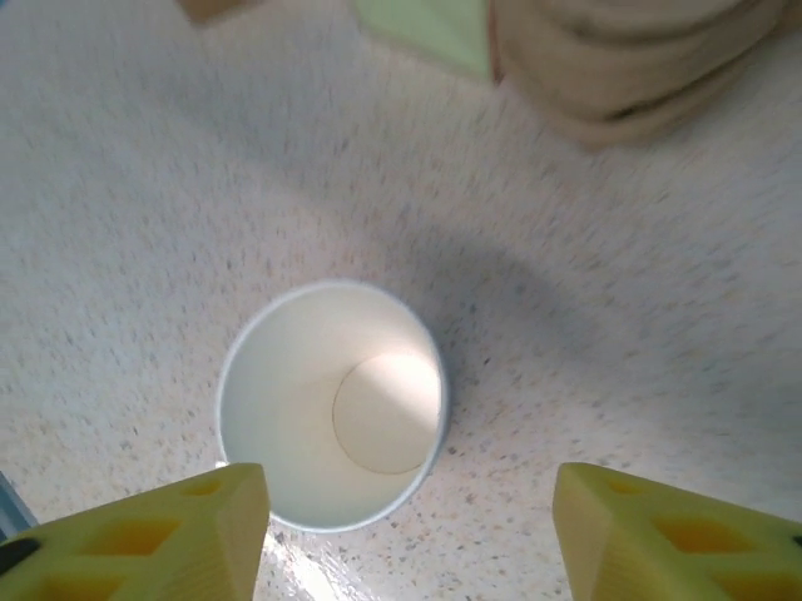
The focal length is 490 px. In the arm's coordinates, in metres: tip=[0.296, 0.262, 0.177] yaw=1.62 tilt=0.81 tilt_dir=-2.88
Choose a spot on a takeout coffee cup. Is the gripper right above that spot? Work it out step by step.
Takeout coffee cup: pixel (332, 420)
Going straight down, the gripper lands at: (478, 476)
Error right in the image ≈ -0.077 m
Error up in the image ≈ 0.030 m
Image right, in the arm's axes = (cos(yaw), sin(yaw)) = (cos(1.62), sin(1.62)) = (-0.049, 0.999)
Image up, in the arm's axes = (-sin(yaw), cos(yaw)) = (-0.999, -0.049)
Move = error right × image right + error up × image up = -0.077 × (-0.049, 0.999) + 0.030 × (-0.999, -0.049) = (-0.026, -0.078) m
New position = tip + move = (0.296, 0.262) + (-0.026, -0.078) = (0.270, 0.184) m
Length of the move = √((-0.026)² + (-0.078)²) = 0.082 m
Lined up (within 0.02 m)? 0.082 ≥ 0.02, so no
